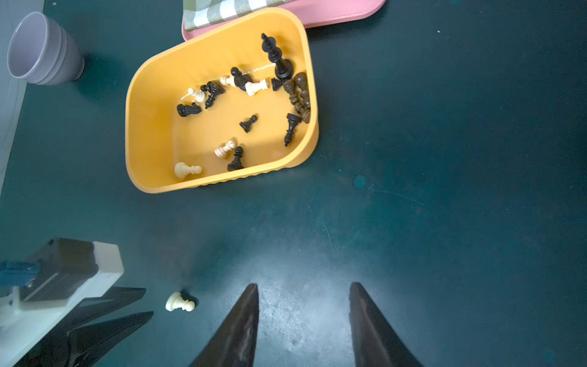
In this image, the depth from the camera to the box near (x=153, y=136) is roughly 28.5 centimeters.
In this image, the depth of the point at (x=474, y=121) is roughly 21.7 centimeters.
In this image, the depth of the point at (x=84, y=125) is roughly 40.2 centimeters.
